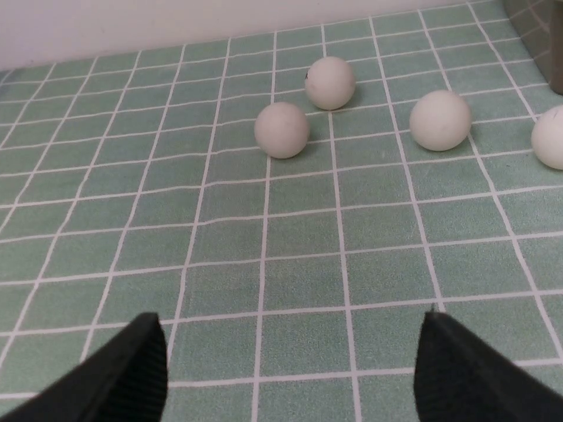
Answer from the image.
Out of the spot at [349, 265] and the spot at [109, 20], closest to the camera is the spot at [349, 265].
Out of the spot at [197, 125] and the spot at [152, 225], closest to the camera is the spot at [152, 225].
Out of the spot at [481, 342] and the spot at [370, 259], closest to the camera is the spot at [481, 342].
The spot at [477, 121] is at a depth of 0.39 meters.
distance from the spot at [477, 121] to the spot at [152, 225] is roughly 0.24 meters
